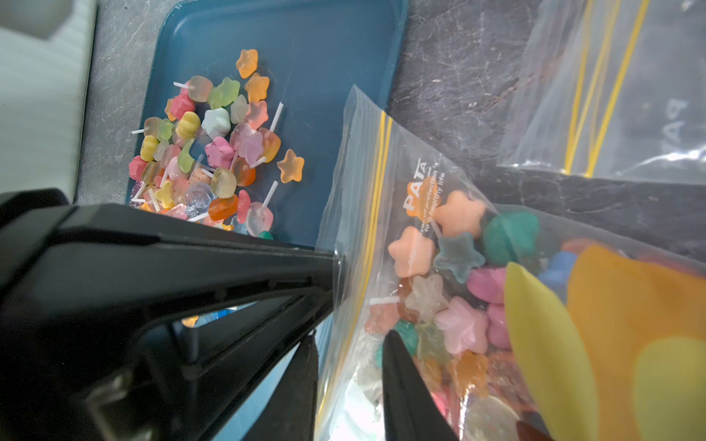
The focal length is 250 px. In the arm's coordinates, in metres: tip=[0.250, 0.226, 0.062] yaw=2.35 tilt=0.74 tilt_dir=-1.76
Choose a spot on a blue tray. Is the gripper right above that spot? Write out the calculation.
Blue tray: at (327, 45)
Where the gripper would land: (377, 330)
Error right in the picture ≈ -0.040 m
Error up in the picture ≈ 0.167 m
Picture right, in the arm's axes = (cos(yaw), sin(yaw)) = (cos(2.35), sin(2.35)) = (-0.703, 0.711)
Picture up, in the arm's axes = (-sin(yaw), cos(yaw)) = (-0.711, -0.703)
Move = error right × picture right + error up × picture up = -0.040 × (-0.703, 0.711) + 0.167 × (-0.711, -0.703) = (-0.091, -0.146) m
Goal = tip + move = (0.250, 0.226) + (-0.091, -0.146) = (0.159, 0.080) m
Length of the move = √((-0.091)² + (-0.146)²) = 0.172 m
Lined up (within 0.02 m)? 0.172 ≥ 0.02, so no
